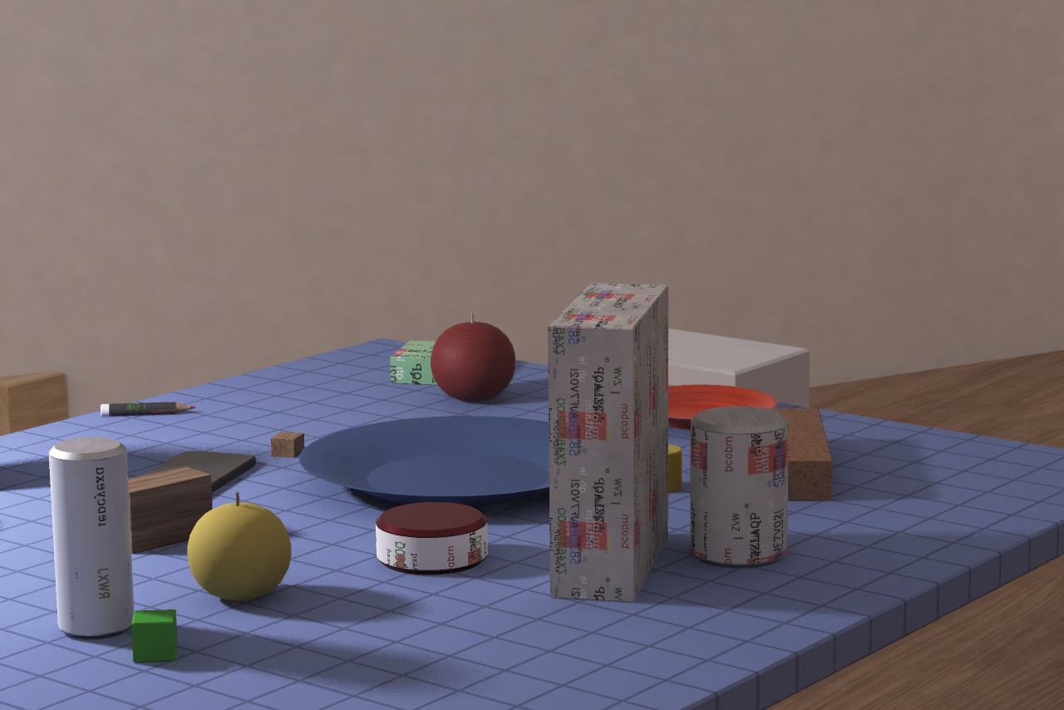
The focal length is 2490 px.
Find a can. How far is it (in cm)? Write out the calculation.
Position in the image: (739, 486)
Endpoints: (738, 568), (740, 407)
Size in pixels = √((740 − 738)² + (568 − 407)²) = 161 px
Real size ≈ 12.3 cm
Distance = focal length × real size / size in pixels = 2490 × 12.3 / 161 = 190.2 cm
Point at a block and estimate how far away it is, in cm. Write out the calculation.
Position in the image: (167, 506)
Endpoints: (162, 472), (177, 543)
Size in pixels = √((177 − 162)² + (543 − 472)²) = 73 px
Real size ≈ 5.8 cm
Distance = focal length × real size / size in pixels = 2490 × 5.8 / 73 = 197.8 cm
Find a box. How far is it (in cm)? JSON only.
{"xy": [608, 441], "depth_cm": 178.0}
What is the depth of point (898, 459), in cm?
218.7
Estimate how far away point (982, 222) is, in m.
5.615
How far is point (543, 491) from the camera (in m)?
2.071
